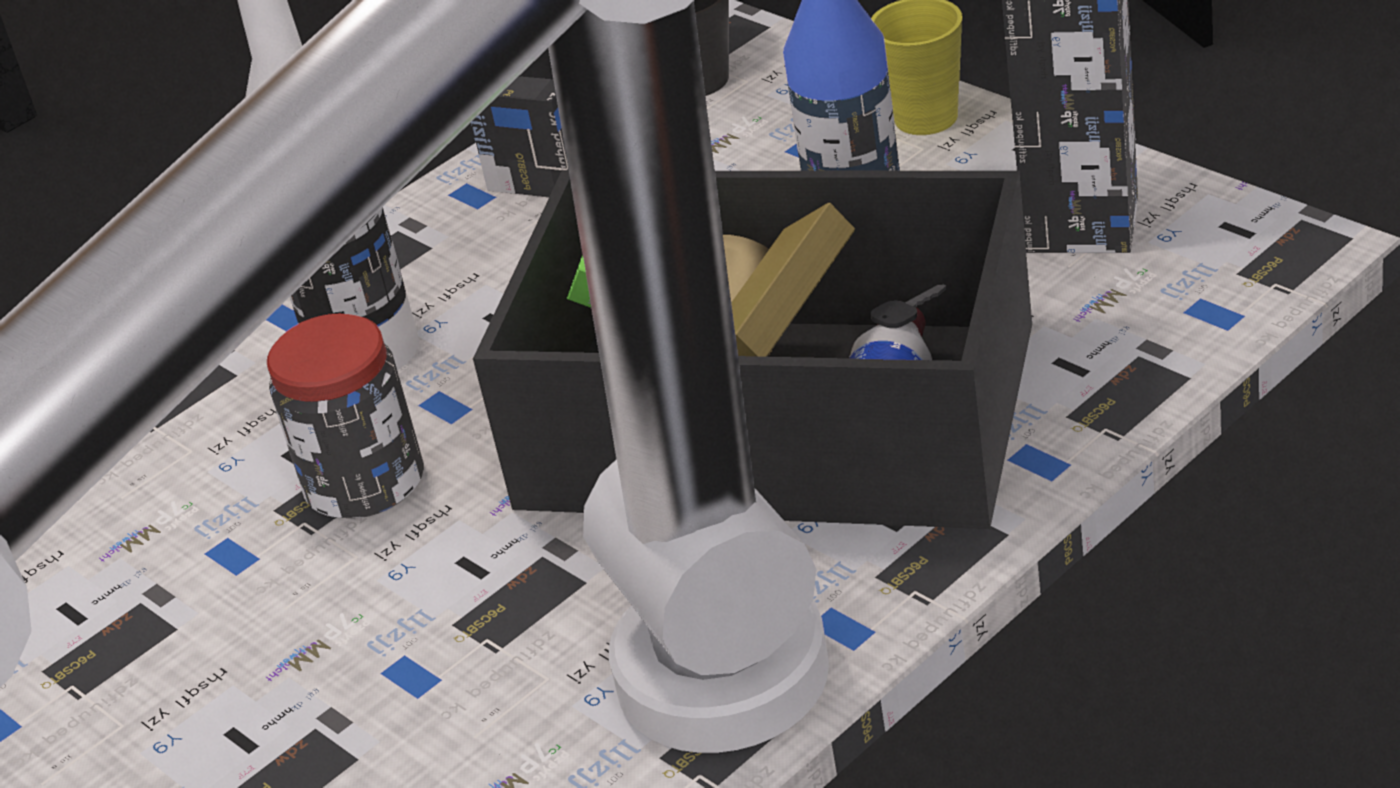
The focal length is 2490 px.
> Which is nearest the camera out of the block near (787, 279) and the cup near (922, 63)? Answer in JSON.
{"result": "block"}
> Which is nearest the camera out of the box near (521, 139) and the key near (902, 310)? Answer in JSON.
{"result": "key"}
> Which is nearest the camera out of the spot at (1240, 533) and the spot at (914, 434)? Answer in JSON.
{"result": "spot at (914, 434)"}
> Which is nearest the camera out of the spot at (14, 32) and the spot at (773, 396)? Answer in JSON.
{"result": "spot at (773, 396)"}
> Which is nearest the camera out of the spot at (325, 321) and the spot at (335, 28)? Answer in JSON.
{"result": "spot at (335, 28)"}
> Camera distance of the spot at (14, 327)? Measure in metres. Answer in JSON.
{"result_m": 0.96}
